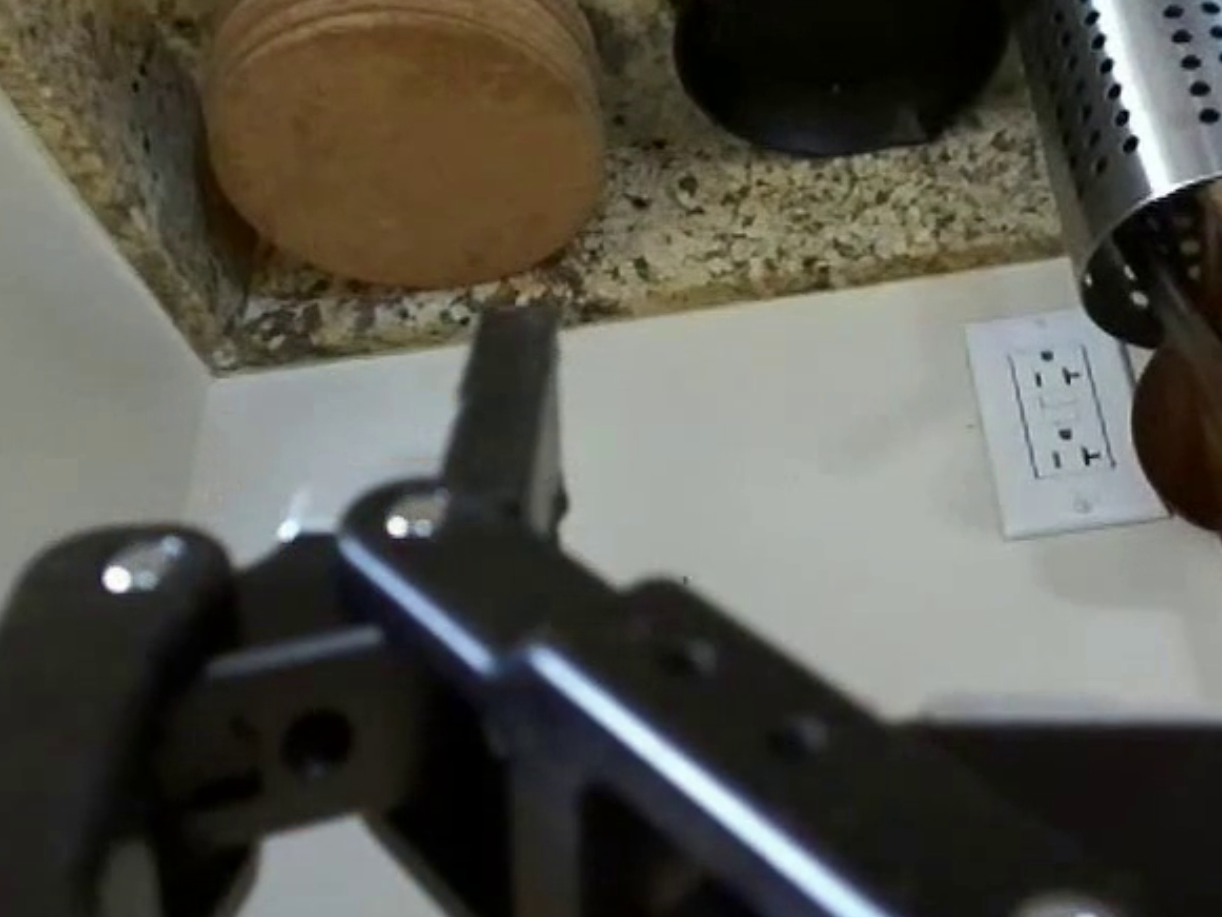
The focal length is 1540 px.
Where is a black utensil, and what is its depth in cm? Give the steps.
Position in the image: (838, 15)
Edge pixels: (676, 24), (1004, 24)
Apparent size = 1004 − 676 = 328 px
Actual size ≈ 15.5 cm
Distance = focal length × actual size ÷ apparent size = 1540 × 15.5 ÷ 328 = 72.8 cm
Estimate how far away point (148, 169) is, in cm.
72.5
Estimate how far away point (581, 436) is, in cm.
73.7
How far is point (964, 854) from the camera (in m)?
0.074
